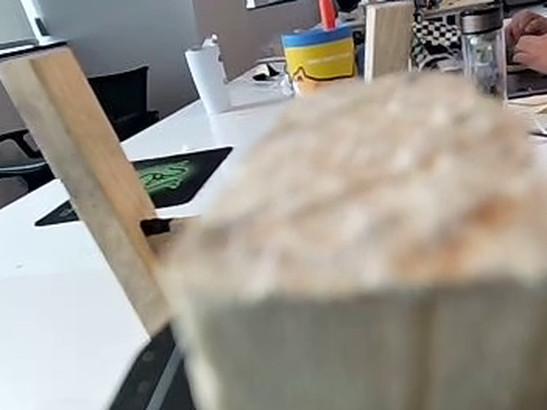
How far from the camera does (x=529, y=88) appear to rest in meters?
0.843

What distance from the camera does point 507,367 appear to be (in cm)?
5.2

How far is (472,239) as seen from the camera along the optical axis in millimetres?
52

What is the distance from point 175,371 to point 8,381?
1.392ft

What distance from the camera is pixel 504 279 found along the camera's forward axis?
0.049 meters

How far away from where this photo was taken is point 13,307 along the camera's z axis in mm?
540

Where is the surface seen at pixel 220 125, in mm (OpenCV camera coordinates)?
(-119, -186, 1143)

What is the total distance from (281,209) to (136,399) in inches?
1.17

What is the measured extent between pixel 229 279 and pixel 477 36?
0.719 m

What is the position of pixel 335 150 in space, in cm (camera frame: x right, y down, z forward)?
(0.9, -0.8, 6.7)

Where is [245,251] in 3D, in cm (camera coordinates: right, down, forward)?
(-0.3, 0.6, 5.7)

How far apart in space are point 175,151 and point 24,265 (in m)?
0.425

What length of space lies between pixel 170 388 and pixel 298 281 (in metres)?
0.024

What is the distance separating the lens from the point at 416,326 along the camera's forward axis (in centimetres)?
5.2

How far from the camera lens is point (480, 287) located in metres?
0.049

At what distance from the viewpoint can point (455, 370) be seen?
2.07 inches

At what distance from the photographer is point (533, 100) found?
77.7 cm

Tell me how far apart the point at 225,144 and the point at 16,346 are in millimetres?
587
